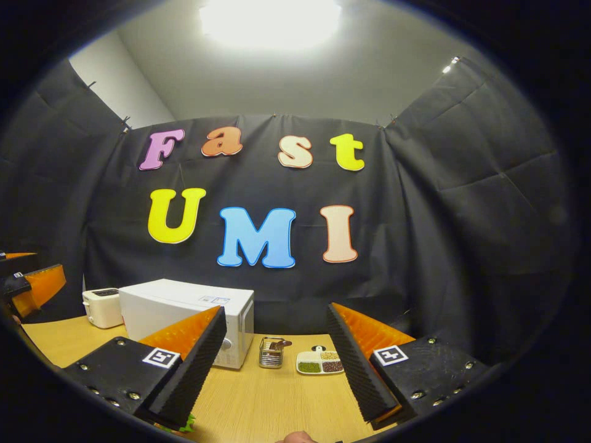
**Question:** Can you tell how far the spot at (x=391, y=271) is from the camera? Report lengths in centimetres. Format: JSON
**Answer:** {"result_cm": 82.2}

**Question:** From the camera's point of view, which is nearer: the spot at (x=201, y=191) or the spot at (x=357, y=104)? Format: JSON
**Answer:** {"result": "spot at (x=201, y=191)"}

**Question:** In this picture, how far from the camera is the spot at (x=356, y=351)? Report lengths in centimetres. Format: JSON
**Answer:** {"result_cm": 8.2}

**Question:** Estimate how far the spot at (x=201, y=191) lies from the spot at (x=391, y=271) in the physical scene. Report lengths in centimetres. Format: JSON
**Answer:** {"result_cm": 100.9}

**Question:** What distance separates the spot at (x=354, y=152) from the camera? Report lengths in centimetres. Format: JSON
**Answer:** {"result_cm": 103.7}

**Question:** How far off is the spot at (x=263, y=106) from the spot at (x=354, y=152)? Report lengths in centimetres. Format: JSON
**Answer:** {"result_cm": 195.2}

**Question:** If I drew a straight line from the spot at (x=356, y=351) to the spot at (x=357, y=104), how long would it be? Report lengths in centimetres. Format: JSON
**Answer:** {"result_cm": 281.5}

